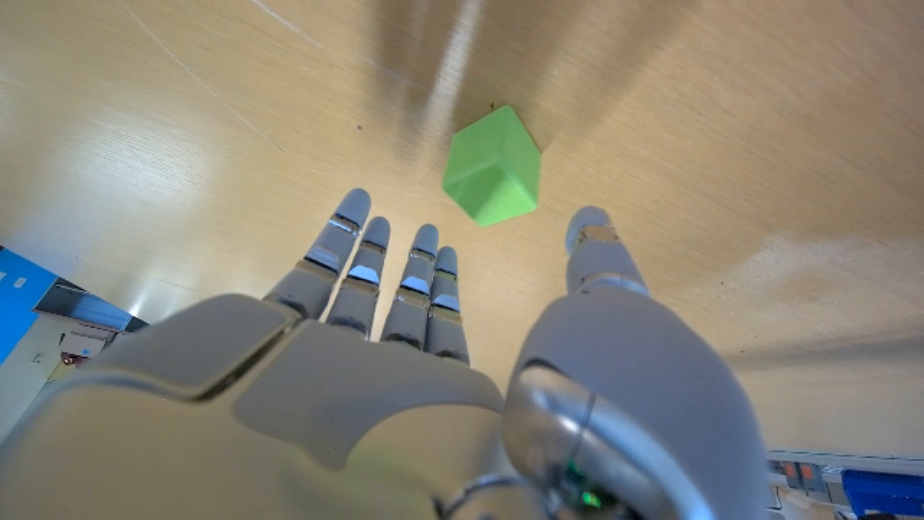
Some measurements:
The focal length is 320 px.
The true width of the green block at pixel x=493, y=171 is 5.8 centimeters.
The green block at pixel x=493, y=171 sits 16.4 centimeters from the camera.
